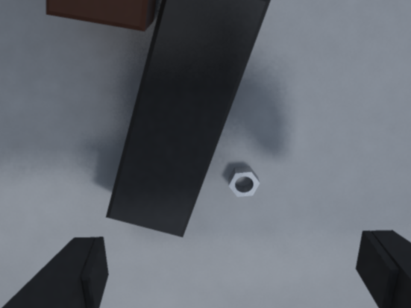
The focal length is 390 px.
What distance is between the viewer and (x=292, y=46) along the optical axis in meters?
0.13

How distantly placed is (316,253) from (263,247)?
2.2cm

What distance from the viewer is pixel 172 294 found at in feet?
0.55

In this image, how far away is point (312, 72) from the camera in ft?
0.42

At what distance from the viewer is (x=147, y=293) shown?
16.8 centimetres

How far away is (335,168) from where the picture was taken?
0.14 meters

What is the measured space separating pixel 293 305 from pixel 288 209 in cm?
5.0

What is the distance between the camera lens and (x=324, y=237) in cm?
15.7

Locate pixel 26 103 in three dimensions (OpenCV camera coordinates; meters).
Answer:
(-0.061, -0.017, 0.132)

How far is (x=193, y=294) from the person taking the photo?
169 millimetres

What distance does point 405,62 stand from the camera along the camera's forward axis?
12.9 cm

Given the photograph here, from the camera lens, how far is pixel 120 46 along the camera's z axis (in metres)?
0.12

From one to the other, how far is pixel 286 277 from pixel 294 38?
0.319 feet

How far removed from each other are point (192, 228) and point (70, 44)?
0.264 feet

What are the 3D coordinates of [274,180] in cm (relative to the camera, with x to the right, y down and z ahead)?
(2.5, 1.0, 14.6)

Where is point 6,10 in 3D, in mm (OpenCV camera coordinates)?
(-61, -44, 119)
